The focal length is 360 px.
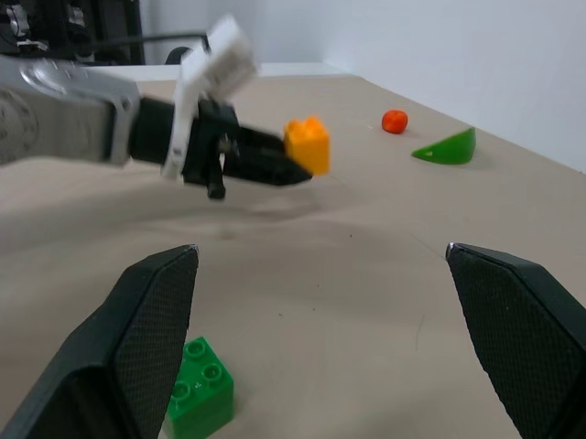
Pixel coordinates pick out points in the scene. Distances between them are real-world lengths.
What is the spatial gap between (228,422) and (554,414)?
0.16 metres

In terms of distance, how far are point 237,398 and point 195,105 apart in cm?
18.9

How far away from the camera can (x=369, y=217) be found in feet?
1.17

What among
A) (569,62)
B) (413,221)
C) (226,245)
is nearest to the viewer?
(226,245)

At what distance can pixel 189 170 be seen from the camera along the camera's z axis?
10.89 inches

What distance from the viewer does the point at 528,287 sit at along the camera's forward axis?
0.230 ft

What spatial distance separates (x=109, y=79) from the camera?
25.1cm

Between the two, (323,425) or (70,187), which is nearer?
(323,425)

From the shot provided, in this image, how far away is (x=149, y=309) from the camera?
0.07m

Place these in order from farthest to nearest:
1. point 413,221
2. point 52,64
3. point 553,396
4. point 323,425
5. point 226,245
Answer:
1. point 413,221
2. point 226,245
3. point 52,64
4. point 323,425
5. point 553,396

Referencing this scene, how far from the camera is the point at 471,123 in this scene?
0.67 m

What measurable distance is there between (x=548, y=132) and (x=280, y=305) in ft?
1.86

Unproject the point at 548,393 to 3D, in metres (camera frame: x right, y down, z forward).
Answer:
(0.046, 0.031, 0.064)

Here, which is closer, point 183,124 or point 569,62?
point 183,124

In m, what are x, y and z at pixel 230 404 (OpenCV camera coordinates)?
(-0.029, 0.090, 0.174)

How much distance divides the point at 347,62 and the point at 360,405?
831 millimetres

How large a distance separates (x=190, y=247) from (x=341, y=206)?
0.28m

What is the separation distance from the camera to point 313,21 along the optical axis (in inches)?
35.95

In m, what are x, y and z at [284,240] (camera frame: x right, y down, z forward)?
(-0.005, 0.018, 0.307)

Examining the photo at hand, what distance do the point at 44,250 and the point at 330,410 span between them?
0.23 m

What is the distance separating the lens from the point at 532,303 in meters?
0.07

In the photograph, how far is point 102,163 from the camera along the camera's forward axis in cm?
26.0
